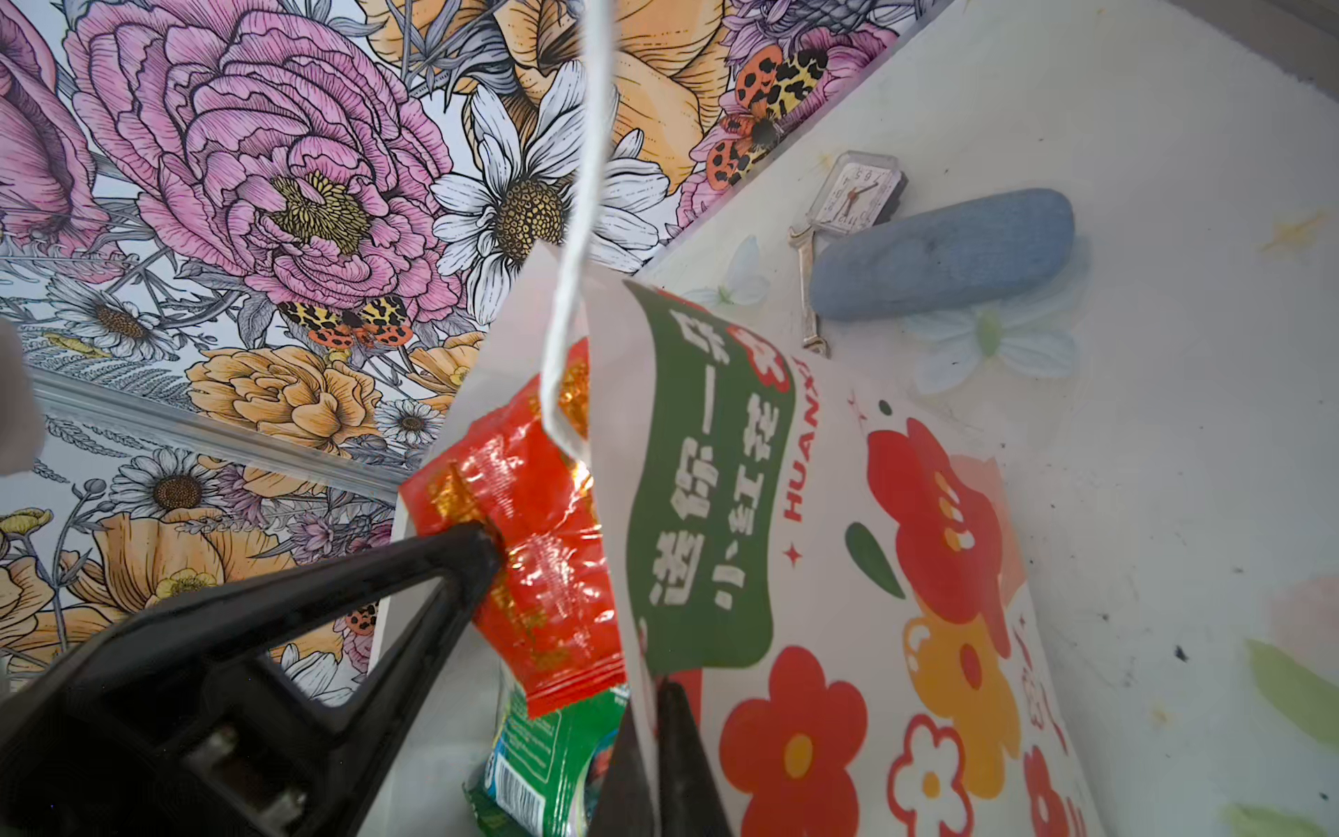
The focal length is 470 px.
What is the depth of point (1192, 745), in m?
0.200
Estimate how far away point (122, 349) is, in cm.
63.2
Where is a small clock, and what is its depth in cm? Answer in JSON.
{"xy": [867, 181], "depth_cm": 36.9}
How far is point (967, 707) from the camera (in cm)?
15.1
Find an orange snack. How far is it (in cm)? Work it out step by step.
Pixel: (504, 478)
Edge pixels: (466, 434), (605, 689)
Size in pixels = sqrt((605 - 466)^2 + (689 - 434)^2) = 290 px
True size ≈ 8.3 cm
Depth = focal length * true size / size in pixels = 470 * 8.3 / 290 = 13.5 cm
